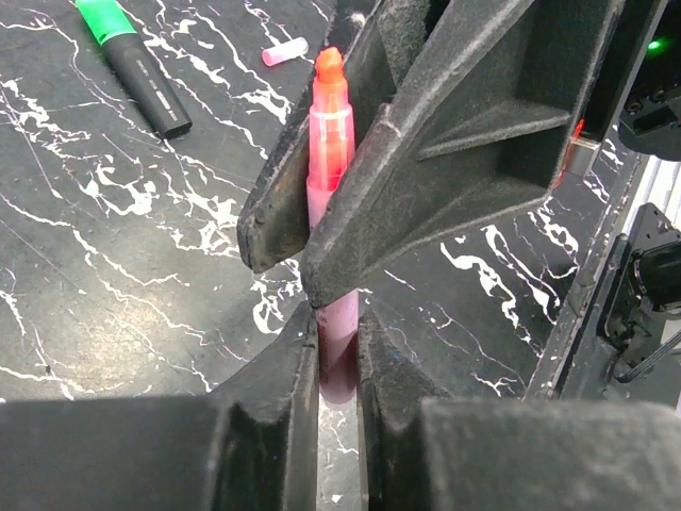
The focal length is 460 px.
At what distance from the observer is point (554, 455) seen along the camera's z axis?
3.1cm

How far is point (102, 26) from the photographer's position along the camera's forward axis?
30.9 cm

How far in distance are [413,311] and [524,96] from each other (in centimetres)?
25.5

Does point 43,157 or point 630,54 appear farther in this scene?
point 43,157

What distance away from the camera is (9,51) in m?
0.29

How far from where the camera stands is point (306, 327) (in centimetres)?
12.0

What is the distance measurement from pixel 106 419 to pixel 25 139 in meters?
0.32

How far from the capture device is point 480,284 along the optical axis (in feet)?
1.28

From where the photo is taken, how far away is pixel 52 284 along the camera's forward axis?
0.26 meters

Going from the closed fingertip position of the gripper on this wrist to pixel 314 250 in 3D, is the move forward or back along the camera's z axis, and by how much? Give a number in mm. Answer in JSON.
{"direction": "back", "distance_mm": 63}

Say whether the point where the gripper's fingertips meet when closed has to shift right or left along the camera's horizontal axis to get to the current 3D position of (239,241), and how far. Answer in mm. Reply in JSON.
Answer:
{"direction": "left", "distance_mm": 20}

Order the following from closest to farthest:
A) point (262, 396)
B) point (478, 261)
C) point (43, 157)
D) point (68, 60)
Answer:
point (262, 396)
point (43, 157)
point (68, 60)
point (478, 261)

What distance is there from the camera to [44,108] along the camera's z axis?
292 mm

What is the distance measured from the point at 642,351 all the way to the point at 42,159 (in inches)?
20.61

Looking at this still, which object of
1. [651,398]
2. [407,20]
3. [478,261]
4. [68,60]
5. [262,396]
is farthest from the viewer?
[651,398]

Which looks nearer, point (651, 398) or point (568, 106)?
point (568, 106)

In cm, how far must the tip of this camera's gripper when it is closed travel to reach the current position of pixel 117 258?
19.0

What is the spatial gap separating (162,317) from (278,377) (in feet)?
0.71

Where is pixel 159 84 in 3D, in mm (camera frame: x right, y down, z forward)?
(-123, -116, 313)

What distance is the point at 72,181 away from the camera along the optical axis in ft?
0.94

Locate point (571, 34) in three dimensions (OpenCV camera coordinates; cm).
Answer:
(5.2, -5.0, 10.3)

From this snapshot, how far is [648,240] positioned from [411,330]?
12.93 inches

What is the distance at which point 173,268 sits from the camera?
0.29 m

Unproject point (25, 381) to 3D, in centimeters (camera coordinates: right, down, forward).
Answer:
(-16.8, 6.7, 24.4)

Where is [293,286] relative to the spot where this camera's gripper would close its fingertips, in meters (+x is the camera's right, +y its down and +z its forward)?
(-0.032, 0.003, 0.173)

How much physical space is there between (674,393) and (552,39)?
0.48 meters

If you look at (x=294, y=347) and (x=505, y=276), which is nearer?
(x=294, y=347)
